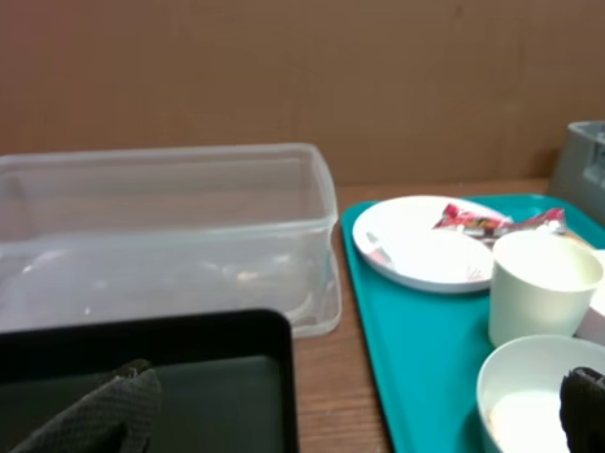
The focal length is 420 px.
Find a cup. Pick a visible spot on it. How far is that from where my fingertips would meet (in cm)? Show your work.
Where the fingertips would meet: at (358, 384), depth ≈ 9.5 cm
Cup: at (547, 264), depth ≈ 33.0 cm
Forward = object depth - fingertip depth = 33.0 - 9.5 = 23.5 cm
Right of the fingertips ≈ 14.6 cm
Down from the fingertips ≈ -1.1 cm
Straight-line distance = √(forward² + right² + down²) = √(23.5² + 14.6² + (-1.1)²) = 27.7 cm
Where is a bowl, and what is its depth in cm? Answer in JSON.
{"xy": [526, 367], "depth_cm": 28.9}
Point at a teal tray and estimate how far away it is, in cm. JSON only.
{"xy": [426, 329], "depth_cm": 35.9}
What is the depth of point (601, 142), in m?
0.516
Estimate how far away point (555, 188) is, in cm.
60.0
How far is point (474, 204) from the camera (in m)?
0.523
